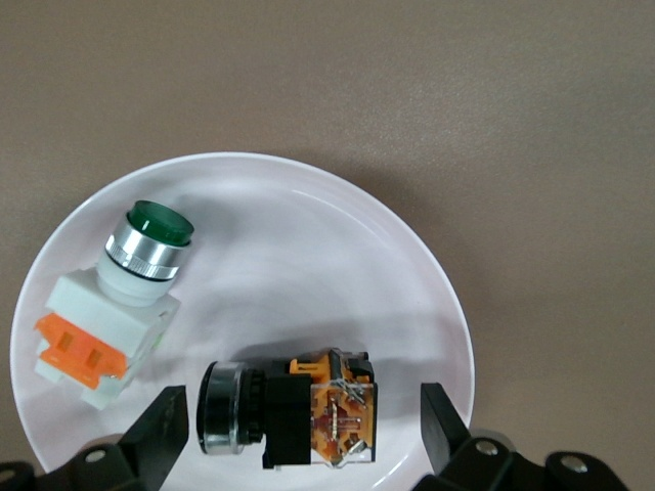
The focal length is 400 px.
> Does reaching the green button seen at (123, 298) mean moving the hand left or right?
Left.
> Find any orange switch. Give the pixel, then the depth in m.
(287, 408), 0.15m
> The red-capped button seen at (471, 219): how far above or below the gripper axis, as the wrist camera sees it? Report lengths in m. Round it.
I'd need a view that shows the red-capped button, and this one doesn't.
